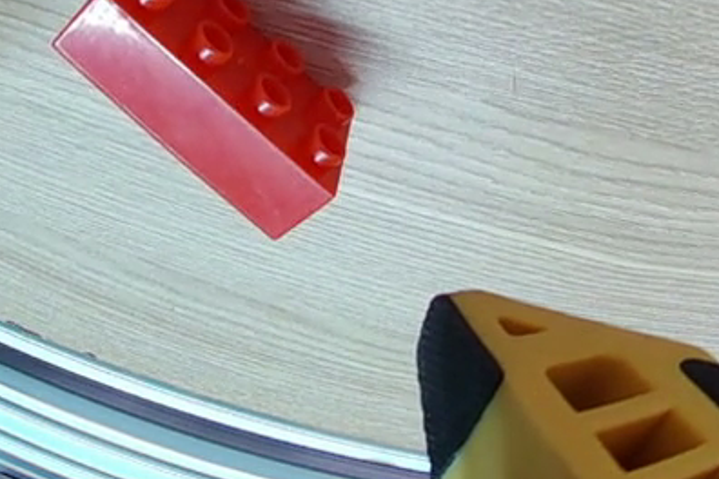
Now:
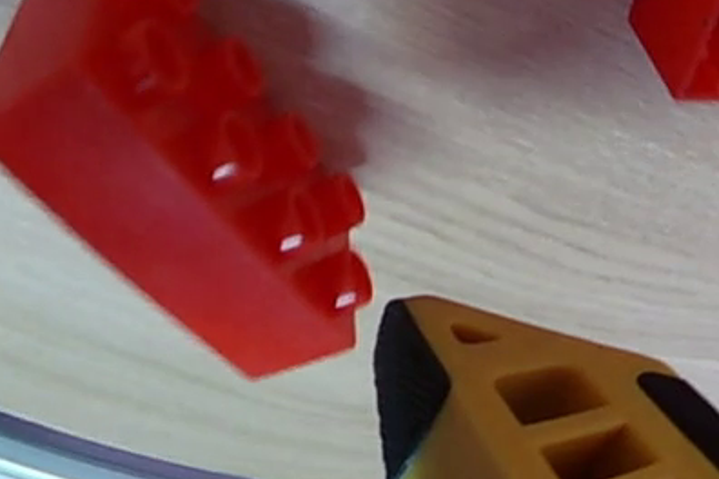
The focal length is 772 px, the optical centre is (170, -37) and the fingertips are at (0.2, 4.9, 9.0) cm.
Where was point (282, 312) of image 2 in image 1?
[270, 163]
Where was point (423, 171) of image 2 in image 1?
[400, 84]
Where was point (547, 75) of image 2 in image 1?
out of view
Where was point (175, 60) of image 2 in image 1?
out of view
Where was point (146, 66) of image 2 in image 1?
out of view
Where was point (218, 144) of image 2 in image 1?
[198, 37]
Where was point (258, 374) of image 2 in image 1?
[276, 236]
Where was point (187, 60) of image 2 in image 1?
out of view
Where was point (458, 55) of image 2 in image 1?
out of view
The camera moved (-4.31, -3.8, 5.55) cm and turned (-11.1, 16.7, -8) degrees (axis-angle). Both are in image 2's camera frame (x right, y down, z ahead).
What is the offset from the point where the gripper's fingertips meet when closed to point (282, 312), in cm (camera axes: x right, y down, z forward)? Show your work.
Match in image 1: (270, 163)
Lens distortion: small
With the camera's turn undone = (270, 163) rotated by (11.1, -16.7, 8) degrees = (26, 6)
Disparity in y = 6 − 312 = -306 px
Pixels from centre = 6 − (-37) = 43 px
Depth = (focal length × move down − pixels from centre × move ahead) ÷ disparity = (772 × (-3.8) − 43 × 5.55) ÷ (-306) = (-2933.6 − 238.65) ÷ (-306) = -3172.25 ÷ (-306) = 10.4 cm
Right of the camera ≈ 1.7 cm
Down from the camera ≈ 5.2 cm
Offset = (right, down, depth) − fingertips = (1.7, 5.2, 10.4) − (0.2, 4.9, 9.0) = (1.5, 0.3, 1.4) cm
Between the fingers? maybe
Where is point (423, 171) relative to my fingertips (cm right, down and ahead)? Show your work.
Match in image 1: (400, 84)
Lens distortion: small
With the camera's turn undone = (400, 84) rotated by (11.1, -16.7, 8) degrees = (159, -55)
Disparity in x = 159 − 423 = -264 px
Pixels from centre = 159 − 170 = -11 px
Depth = (focal length × move right − pixels from centre × move ahead) ÷ disparity = (772 × (-4.31) − (-11) × 5.55) ÷ (-264) = (-3327.32 − (-61.05)) ÷ (-264) = -3266.27 ÷ (-264) = 12.4 cm
Right of the camera ≈ 4.4 cm
Down from the camera ≈ 3.6 cm
Offset = (right, down, depth) − fingertips = (4.4, 3.6, 12.4) − (0.2, 4.9, 9.0) = (4.2, -1.3, 3.4) cm
Between the fingers? no
